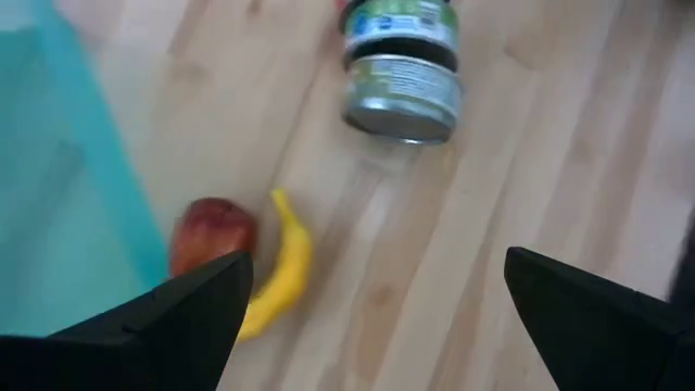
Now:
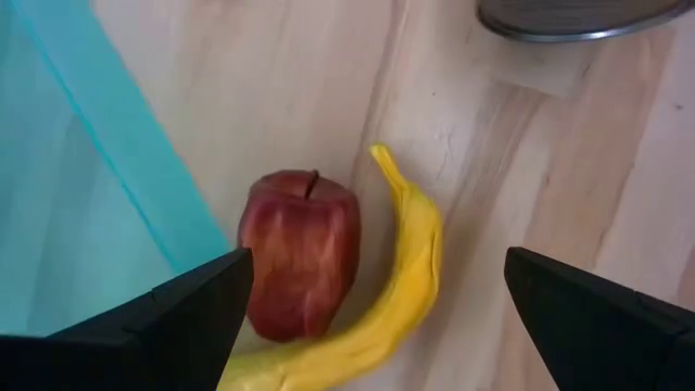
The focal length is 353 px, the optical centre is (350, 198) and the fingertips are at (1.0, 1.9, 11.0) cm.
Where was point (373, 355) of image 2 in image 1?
[252, 325]
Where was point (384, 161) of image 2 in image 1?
[280, 199]
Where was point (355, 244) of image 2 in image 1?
[251, 250]
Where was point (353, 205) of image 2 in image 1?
[251, 225]
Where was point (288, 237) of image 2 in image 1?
[206, 240]
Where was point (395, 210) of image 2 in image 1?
[281, 232]
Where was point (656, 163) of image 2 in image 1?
[450, 224]
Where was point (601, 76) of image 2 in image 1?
[419, 166]
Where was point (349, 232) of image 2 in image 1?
[245, 242]
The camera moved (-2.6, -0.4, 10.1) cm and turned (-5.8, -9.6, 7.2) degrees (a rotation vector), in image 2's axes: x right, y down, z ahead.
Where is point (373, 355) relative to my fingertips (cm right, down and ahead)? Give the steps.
In image 1: (252, 325)
Lens distortion: small
With the camera's turn undone = (252, 325) rotated by (5.8, 9.6, -7.2) degrees = (329, 290)
Shift in y = 290 - 355 = -65 px
Pixels from centre = 290 - 198 = 92 px
Depth = (focal length * move down - pixels from centre * move ahead) / shift = (353 * (-0.4) - 92 * 10.1) / (-65) = (-141.2 - 929.2) / (-65) = -1070.4 / (-65) = 16.5 cm
Right of the camera = (x - centre x) * depth / focal length = (373 - 350) * 16.5 / 353 = 1.1 cm
Down from the camera = (y - centre y) * depth / focal length = (355 - 198) * 16.5 / 353 = 7.3 cm
From the fingertips = (right, down, depth) - fingertips = (1.1, 7.3, 16.5) - (1.0, 1.9, 11.0) = (0.1, 5.4, 5.5) cm
Between the fingers? no
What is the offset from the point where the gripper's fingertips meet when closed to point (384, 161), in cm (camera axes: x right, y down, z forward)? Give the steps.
In image 1: (280, 199)
Lens distortion: small
With the camera's turn undone = (280, 199) rotated by (5.8, 9.6, -7.2) degrees = (338, 168)
Shift in x = 338 - 384 = -46 px
Pixels from centre = 338 - 350 = -12 px
Depth = (focal length * move right - pixels from centre * move ahead) / shift = (353 * (-2.6) - (-12) * 10.1) / (-46) = (-917.8 - (-121.2)) / (-46) = -796.6 / (-46) = 17.3 cm
Right of the camera = (x - centre x) * depth / focal length = (384 - 350) * 17.3 / 353 = 1.7 cm
Down from the camera = (y - centre y) * depth / focal length = (161 - 198) * 17.3 / 353 = -1.8 cm
From the fingertips = (right, down, depth) - fingertips = (1.7, -1.8, 17.3) - (1.0, 1.9, 11.0) = (0.7, -3.7, 6.3) cm
Between the fingers? no
